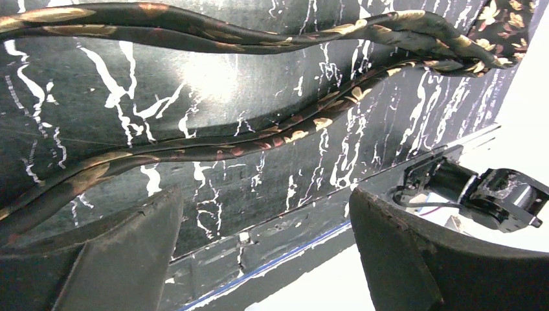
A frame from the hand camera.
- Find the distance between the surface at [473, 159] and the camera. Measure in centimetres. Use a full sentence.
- From the viewpoint of this photo, the surface at [473, 159] is 63.2 centimetres away.
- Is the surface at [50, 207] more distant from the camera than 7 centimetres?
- yes
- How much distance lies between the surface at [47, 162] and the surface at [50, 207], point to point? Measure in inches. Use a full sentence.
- The vector from the surface at [47, 162] to the surface at [50, 207] has a length of 1.0 inches.
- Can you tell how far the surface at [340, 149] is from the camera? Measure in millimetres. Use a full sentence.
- Seen from the camera, the surface at [340, 149] lies at a depth of 306 millimetres.
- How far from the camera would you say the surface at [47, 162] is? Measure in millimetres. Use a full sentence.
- Measured from the camera, the surface at [47, 162] is 149 millimetres away.
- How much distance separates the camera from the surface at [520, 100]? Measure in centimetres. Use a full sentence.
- The surface at [520, 100] is at a depth of 59.1 centimetres.
